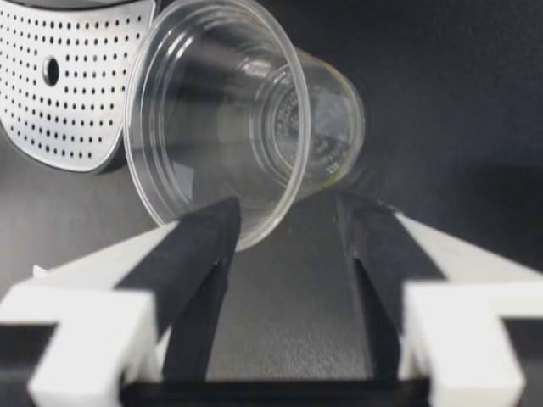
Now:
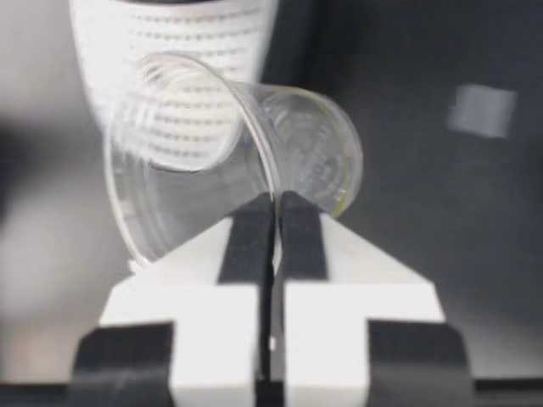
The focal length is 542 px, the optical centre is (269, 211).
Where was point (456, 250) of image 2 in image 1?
[308, 244]
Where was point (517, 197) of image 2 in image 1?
[355, 193]
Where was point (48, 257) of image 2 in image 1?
out of view
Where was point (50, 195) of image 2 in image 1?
out of view
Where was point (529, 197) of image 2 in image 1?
[365, 193]
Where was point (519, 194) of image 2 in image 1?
[357, 191]
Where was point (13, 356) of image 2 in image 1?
out of view
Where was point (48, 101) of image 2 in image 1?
out of view
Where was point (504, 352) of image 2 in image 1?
[347, 337]
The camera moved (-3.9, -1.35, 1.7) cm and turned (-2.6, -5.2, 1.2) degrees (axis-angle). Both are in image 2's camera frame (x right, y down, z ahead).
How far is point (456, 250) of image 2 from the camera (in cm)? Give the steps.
In image 1: (308, 244)
Lens distortion: small
Corrected for the turn = (308, 244) rotated by (2.6, 5.2, -1.2) degrees = (358, 218)
Shift in x = 358 − 456 = -98 px
Pixels from centre = 358 − 269 = 89 px
Depth = (focal length × move right − pixels from centre × move ahead) / shift = (542 × (-3.9) − 89 × 1.7) / (-98) = (-2113.8 − 151.3) / (-98) = -2265.1 / (-98) = 23.1 cm
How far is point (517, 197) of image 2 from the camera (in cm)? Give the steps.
In image 1: (355, 193)
Lens distortion: small
Corrected for the turn = (355, 193) rotated by (2.6, 5.2, -1.2) degrees = (406, 165)
Shift in x = 406 − 517 = -111 px
Pixels from centre = 406 − 269 = 137 px
Depth = (focal length × move right − pixels from centre × move ahead) / shift = (542 × (-3.9) − 137 × 1.7) / (-111) = (-2113.8 − 232.9) / (-111) = -2346.7 / (-111) = 21.1 cm
